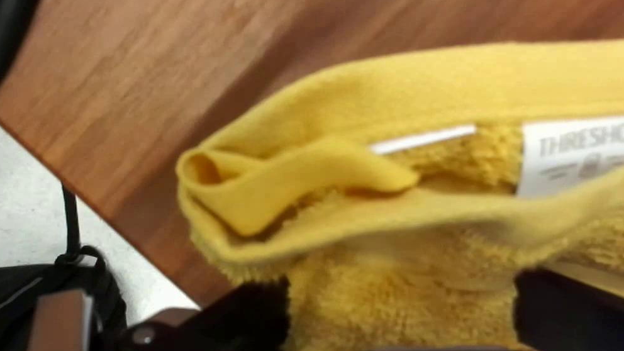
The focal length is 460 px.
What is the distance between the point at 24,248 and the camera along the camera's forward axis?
965 millimetres

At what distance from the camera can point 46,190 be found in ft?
3.089

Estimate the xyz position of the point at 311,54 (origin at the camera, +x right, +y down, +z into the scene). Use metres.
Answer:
(0.000, -0.036, 0.140)

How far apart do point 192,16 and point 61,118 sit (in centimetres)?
5.4

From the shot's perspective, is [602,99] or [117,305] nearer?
[602,99]

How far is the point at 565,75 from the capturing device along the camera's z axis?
11.5cm

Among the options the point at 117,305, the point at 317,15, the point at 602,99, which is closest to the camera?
the point at 602,99

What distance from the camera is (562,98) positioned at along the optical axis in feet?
0.374

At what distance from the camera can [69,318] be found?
0.100 metres

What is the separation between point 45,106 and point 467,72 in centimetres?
12.7

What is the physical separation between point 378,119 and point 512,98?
0.033 m

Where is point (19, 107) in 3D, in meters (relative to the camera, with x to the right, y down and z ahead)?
(-0.094, -0.022, 0.148)

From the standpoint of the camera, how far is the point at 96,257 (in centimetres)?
96.5

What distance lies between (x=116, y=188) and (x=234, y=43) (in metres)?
0.061

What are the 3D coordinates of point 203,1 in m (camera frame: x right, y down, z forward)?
(-0.032, -0.052, 0.140)

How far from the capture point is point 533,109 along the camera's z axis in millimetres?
113

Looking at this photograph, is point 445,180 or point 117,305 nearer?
point 445,180

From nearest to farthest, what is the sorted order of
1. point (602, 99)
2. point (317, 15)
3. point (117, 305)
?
point (602, 99), point (317, 15), point (117, 305)

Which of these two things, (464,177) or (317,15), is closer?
(464,177)

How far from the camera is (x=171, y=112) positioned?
0.477 ft

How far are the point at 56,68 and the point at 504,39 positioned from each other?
0.136 meters

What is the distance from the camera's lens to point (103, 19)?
142 millimetres

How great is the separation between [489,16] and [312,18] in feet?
0.167
